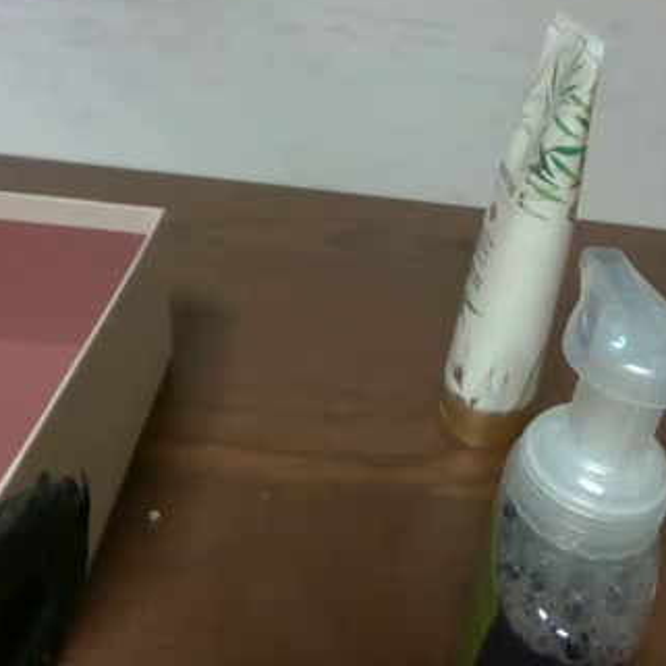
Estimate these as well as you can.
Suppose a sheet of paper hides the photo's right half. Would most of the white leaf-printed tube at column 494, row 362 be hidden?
yes
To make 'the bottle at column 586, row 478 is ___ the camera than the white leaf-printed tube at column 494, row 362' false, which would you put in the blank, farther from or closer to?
farther from
